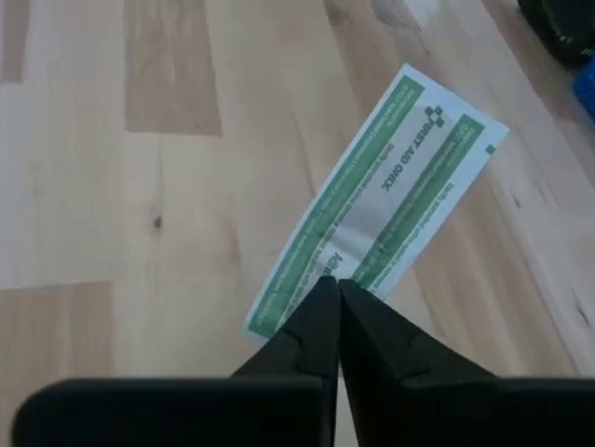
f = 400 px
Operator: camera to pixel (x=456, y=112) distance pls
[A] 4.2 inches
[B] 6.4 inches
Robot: [A] 4.2 inches
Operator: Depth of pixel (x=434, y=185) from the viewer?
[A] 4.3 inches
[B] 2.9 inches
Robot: [A] 4.3 inches
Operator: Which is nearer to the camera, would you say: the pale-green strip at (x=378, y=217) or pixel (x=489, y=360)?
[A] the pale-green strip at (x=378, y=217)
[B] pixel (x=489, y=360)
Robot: [A] the pale-green strip at (x=378, y=217)
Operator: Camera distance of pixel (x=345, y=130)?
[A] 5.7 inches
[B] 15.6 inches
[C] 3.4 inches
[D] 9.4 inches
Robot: [D] 9.4 inches
